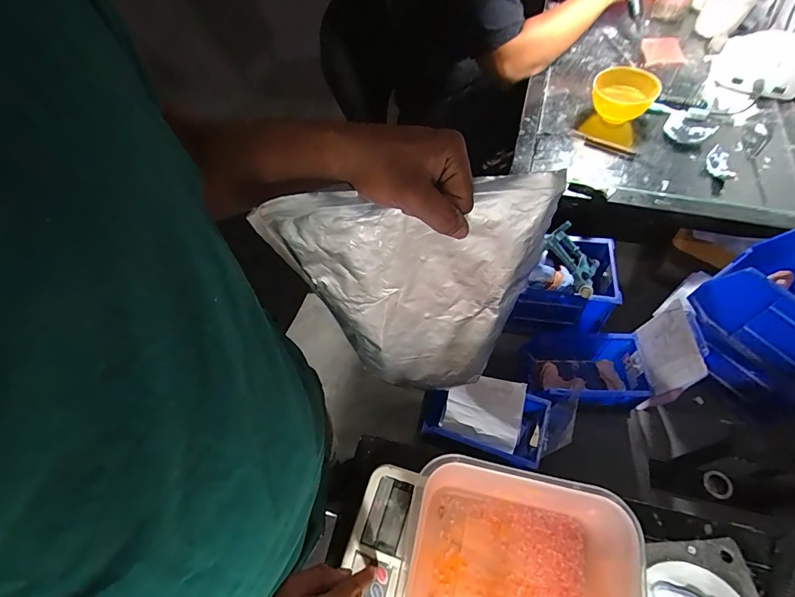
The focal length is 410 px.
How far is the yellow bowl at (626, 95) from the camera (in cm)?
74.5
